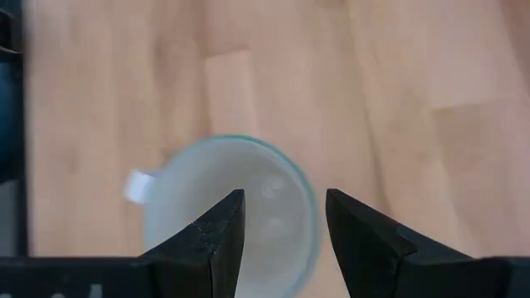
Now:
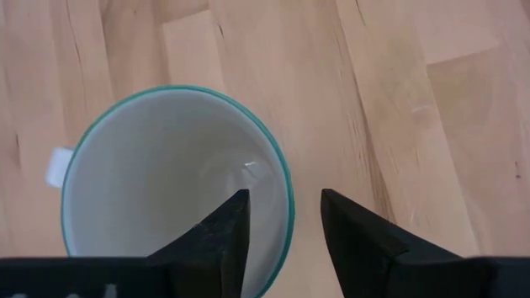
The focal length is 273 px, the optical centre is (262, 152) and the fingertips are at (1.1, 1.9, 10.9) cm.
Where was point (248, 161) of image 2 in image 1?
[275, 186]
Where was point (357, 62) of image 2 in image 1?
[372, 105]
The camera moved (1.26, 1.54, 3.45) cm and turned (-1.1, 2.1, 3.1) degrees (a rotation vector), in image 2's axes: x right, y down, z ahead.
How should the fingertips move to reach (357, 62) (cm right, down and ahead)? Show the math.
Same point in image 1: (372, 105)
Lens distortion: small
Without the rotation = (372, 105) rotated by (1.1, -2.1, -3.1) degrees = (358, 95)
Parallax in y = 95 − 62 = 33 px
Pixels from centre = 95 − 152 = -57 px
Depth = (focal length × move down − pixels from centre × move ahead) ÷ parallax = (273 × 1.54 − (-57) × 3.45) ÷ 33 = (420.42 − (-196.65)) ÷ 33 = 617.07 ÷ 33 = 18.7 cm
Right of the camera = (x − centre x) × depth ÷ focal length = (357 − 262) × 18.7 ÷ 273 = 6.5 cm
Down from the camera = (y − centre y) × depth ÷ focal length = (62 − 152) × 18.7 ÷ 273 = -6.2 cm
From the fingertips = (right, down, depth) − fingertips = (6.5, -6.2, 18.7) − (1.1, 1.9, 10.9) = (5.4, -8.1, 7.8) cm
Between the fingers? no
